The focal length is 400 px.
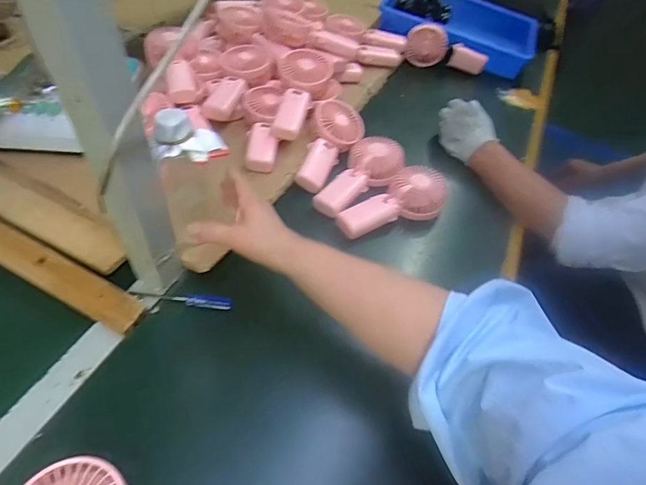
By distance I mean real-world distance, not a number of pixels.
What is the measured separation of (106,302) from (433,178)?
477 millimetres

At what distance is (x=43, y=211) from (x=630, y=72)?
1.259m

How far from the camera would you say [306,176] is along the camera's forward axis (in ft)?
2.029

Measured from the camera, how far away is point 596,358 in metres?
0.290

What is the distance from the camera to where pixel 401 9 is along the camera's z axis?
0.977m

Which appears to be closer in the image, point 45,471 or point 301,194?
point 45,471

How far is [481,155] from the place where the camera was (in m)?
0.681

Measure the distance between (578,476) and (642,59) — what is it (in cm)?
107.5

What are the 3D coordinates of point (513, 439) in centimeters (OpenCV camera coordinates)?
(11.7, 12.0, 24.8)

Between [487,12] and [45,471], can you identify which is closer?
[45,471]

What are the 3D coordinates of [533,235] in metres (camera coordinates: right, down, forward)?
(0.317, -0.011, 0.607)

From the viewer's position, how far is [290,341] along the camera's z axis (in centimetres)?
55.9

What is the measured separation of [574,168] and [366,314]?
959 millimetres

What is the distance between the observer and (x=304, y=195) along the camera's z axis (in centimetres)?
61.5

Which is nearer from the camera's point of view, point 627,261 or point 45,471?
point 45,471

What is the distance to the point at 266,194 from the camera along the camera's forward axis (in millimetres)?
603

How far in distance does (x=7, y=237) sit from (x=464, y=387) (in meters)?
0.543

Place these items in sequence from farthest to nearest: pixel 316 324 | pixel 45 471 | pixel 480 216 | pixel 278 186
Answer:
pixel 480 216, pixel 278 186, pixel 316 324, pixel 45 471

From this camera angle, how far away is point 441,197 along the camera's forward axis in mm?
614

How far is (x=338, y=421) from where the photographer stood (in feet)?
1.737

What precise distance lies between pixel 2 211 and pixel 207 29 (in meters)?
0.537

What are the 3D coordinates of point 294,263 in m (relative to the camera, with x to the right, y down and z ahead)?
(-0.029, 0.022, 0.413)

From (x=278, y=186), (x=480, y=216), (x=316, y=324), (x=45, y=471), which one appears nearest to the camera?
(x=45, y=471)
